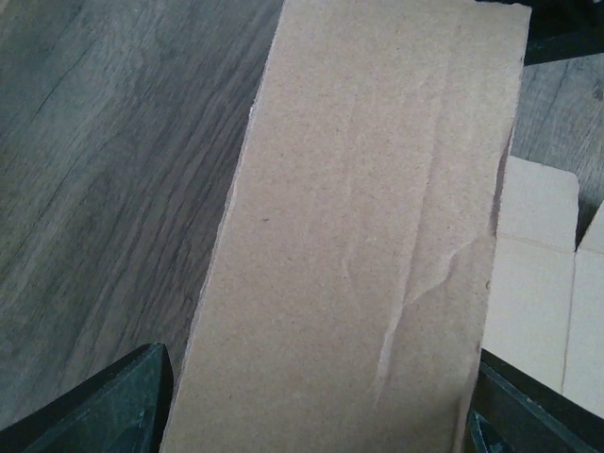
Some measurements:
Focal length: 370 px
> Guess how far the point at [549, 50] is from the lens. No need to be exact. Don't use digits.
ten centimetres
> Guess how far the point at [244, 243] is from the lens. No need to be exact. Don't use digits.
eight centimetres
> Guess how far the point at [281, 338] is from the lens. No need to be exact. Don't use digits.
eight centimetres
> Guess how far the point at [549, 312] is from the lens. No need to be exact. Don't use digits.
twenty-eight centimetres
> Guess how far the point at [333, 314] is from the lens. No need to be exact. Don't use digits.
eight centimetres
